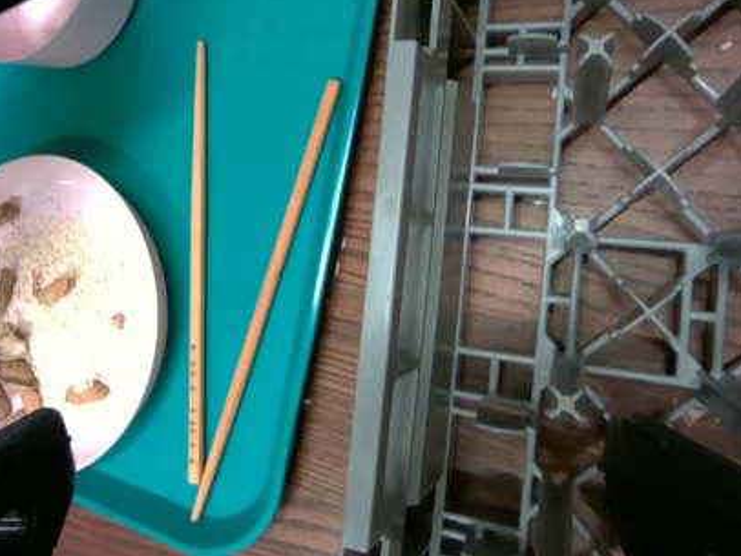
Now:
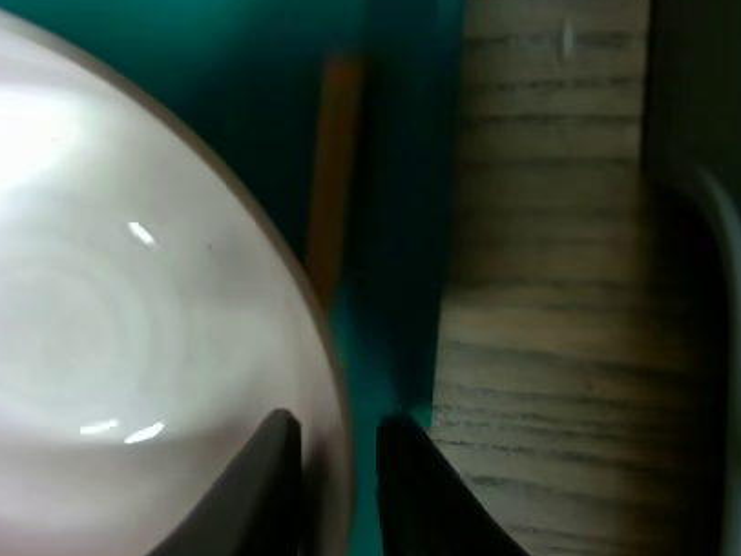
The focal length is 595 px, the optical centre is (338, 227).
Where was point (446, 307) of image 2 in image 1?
[364, 176]
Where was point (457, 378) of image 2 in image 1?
[365, 207]
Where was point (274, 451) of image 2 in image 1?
on the gripper
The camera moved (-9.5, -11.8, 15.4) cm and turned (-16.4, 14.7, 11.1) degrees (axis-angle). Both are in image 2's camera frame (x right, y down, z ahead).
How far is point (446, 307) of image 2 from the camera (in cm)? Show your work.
In image 1: (364, 176)
Lens distortion: small
Corrected for the turn = (364, 176) rotated by (16.4, -14.7, -11.1) degrees = (176, 3)
Shift in y = 3 − 307 = -304 px
Pixels from centre = 3 − 227 = -224 px
Depth = (focal length × move down − pixels from centre × move ahead) ÷ shift = (595 × (-11.8) − (-224) × 15.4) ÷ (-304) = (-7021 − (-3449.6)) ÷ (-304) = -3571.4 ÷ (-304) = 11.7 cm
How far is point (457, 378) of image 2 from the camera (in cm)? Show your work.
In image 1: (365, 207)
Lens distortion: small
Corrected for the turn = (365, 207) rotated by (16.4, -14.7, -11.1) degrees = (185, 38)
Shift in y = 38 − 378 = -340 px
Pixels from centre = 38 − 227 = -189 px
Depth = (focal length × move down − pixels from centre × move ahead) ÷ shift = (595 × (-11.8) − (-189) × 15.4) ÷ (-340) = (-7021 − (-2910.6)) ÷ (-340) = -4110.4 ÷ (-340) = 12.1 cm
